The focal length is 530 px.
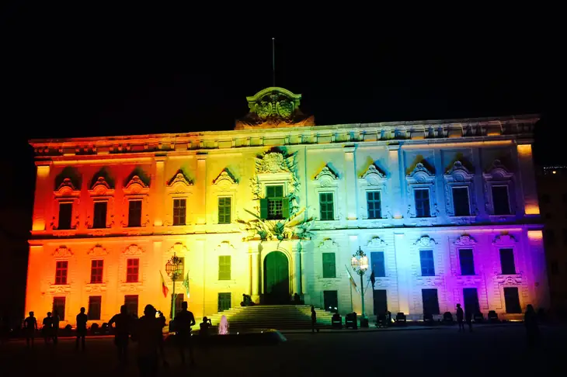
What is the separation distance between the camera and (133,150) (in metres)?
40.5

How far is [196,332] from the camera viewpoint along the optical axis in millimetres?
23172

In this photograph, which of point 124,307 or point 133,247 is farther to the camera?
point 133,247

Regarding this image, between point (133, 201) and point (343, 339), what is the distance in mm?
21815

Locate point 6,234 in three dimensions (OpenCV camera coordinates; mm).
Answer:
(-25762, 4300, 49312)

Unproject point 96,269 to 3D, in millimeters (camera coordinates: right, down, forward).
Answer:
(-13701, 5953, 38875)

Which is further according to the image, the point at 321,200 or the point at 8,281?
the point at 8,281

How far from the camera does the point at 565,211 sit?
54.6 m

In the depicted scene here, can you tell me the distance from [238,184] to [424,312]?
15837 millimetres

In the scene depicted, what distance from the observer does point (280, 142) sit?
39.3 metres

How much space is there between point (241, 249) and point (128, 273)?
28.0 feet

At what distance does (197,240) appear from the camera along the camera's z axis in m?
38.1

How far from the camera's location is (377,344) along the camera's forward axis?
811 inches

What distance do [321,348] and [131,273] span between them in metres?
22.8

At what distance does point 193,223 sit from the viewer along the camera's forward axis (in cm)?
3859

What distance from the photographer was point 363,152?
127 ft

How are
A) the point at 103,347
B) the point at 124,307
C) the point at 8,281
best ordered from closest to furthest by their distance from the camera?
the point at 124,307
the point at 103,347
the point at 8,281

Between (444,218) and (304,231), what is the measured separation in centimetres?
992

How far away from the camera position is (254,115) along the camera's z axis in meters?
40.0

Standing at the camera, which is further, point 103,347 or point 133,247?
point 133,247

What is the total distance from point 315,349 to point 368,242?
18.6 m

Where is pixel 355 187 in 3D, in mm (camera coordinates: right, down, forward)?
(5159, -84, 38062)

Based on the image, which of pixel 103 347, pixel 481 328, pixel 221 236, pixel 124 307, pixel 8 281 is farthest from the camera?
pixel 8 281
